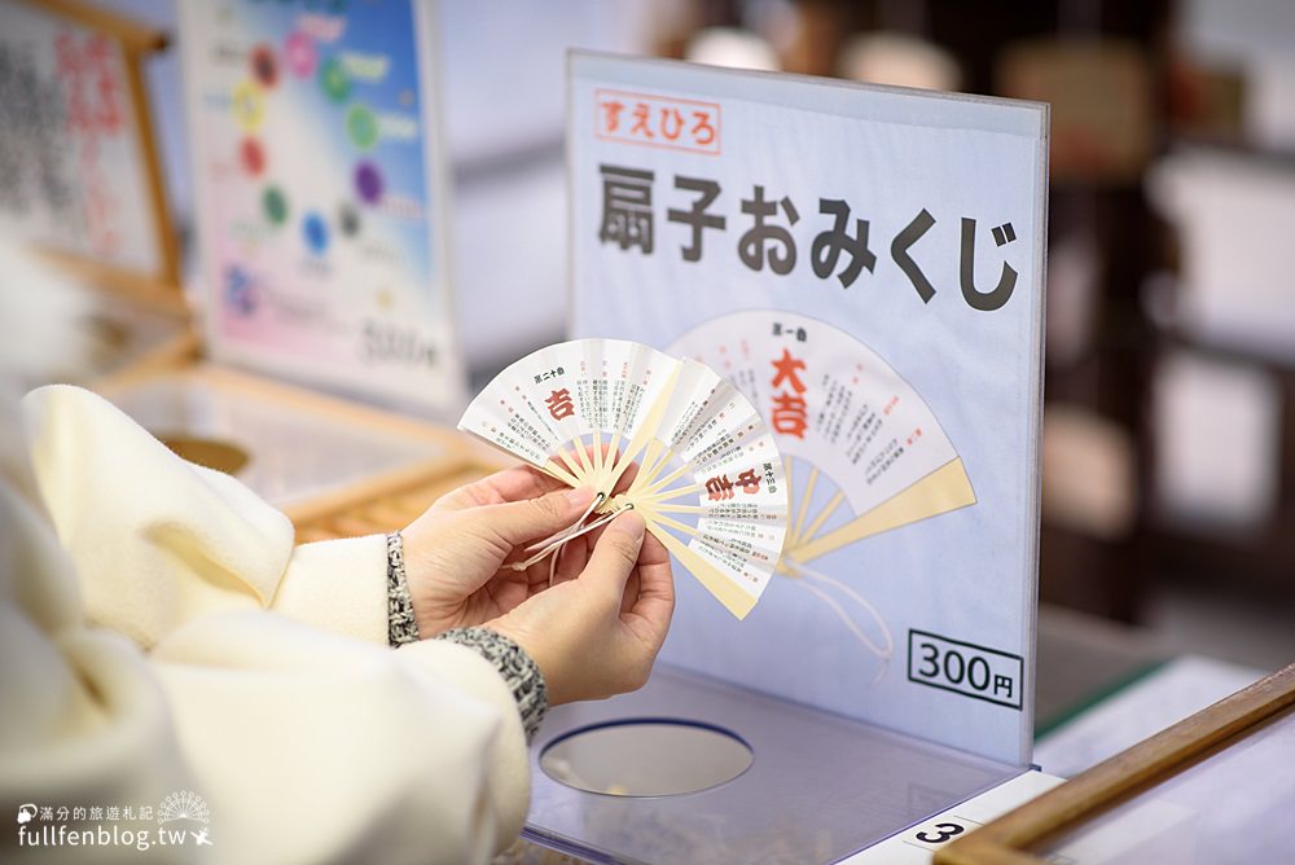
Could a parallel gripper set to 400 mm close around the printed sign near (x=843, y=364)? Answer yes or no.
yes

Can u tell how long the round hole in counter near (x=646, y=756) is
Roughly is fine.
94 mm

How long is it, the printed sign near (x=843, y=364)? Roughly is fine.
304 mm

How much distance separates the camera from the printed sign near (x=843, y=364)? Roughly is fine.
1033 mm

depth of the round hole in counter near (x=646, y=756)
Roughly is fine.
1089 mm

